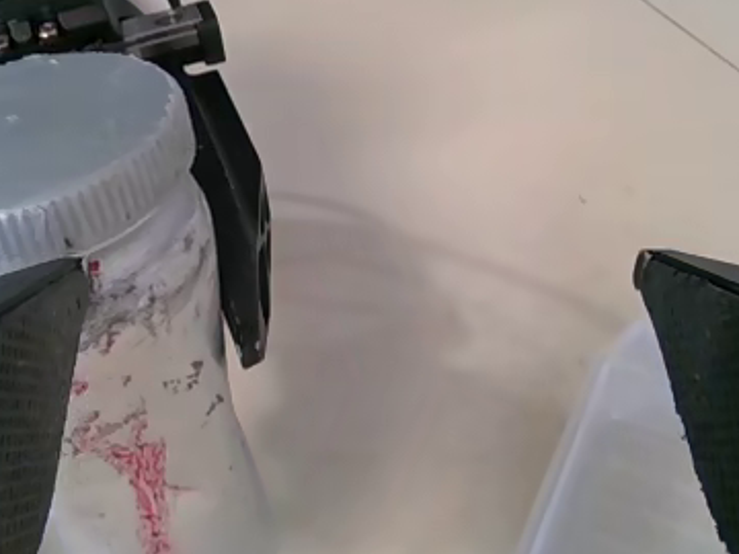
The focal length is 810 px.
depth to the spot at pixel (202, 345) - 13 cm
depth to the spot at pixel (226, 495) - 15 cm
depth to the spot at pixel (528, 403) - 28 cm
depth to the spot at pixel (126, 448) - 13 cm
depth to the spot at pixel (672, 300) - 10 cm
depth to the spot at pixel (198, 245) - 13 cm
